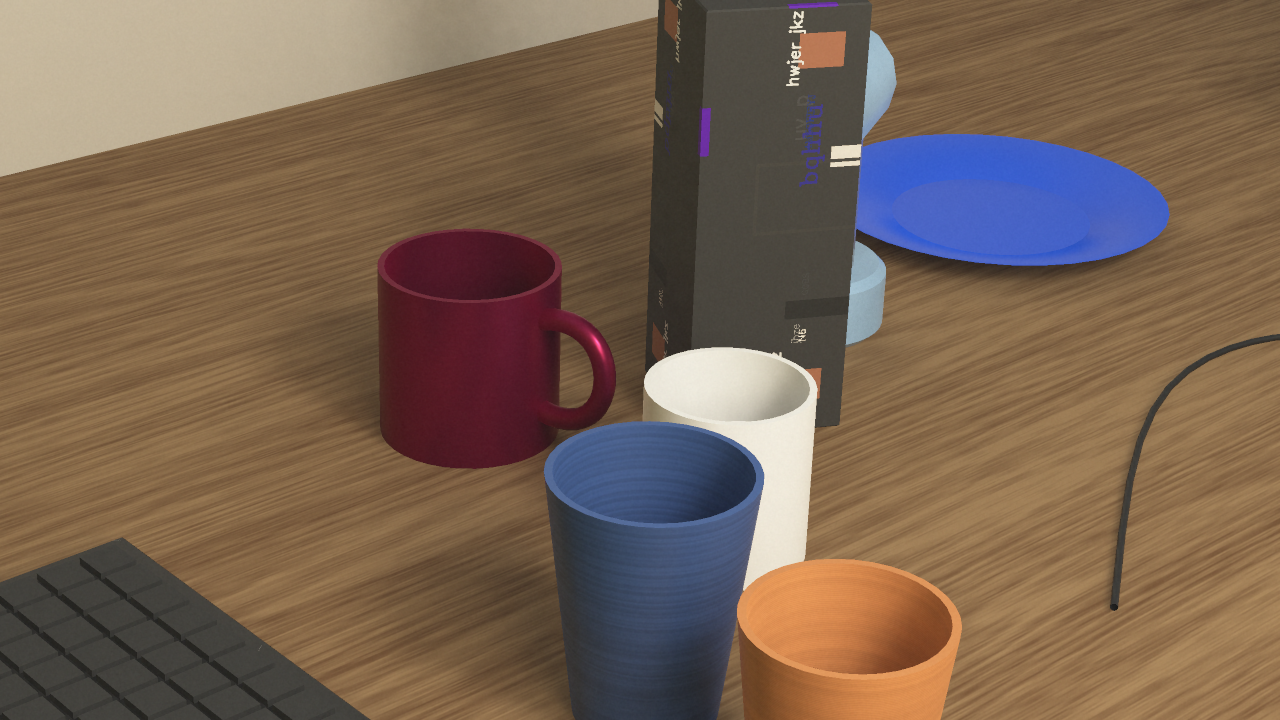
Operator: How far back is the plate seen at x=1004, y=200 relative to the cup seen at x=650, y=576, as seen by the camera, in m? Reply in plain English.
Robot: I'd say 0.526 metres.
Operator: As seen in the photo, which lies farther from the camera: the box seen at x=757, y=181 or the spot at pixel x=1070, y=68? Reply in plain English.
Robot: the spot at pixel x=1070, y=68
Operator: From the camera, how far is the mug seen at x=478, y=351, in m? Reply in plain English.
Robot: Looks like 1.017 metres.
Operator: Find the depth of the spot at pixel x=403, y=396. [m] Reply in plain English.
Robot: Maybe 1.038 metres.
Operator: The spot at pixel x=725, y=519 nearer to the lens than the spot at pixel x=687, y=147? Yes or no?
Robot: Yes
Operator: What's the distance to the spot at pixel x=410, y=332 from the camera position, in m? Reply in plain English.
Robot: Maybe 1.021 metres.
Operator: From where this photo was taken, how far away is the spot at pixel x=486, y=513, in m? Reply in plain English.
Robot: 1.007 metres from the camera.
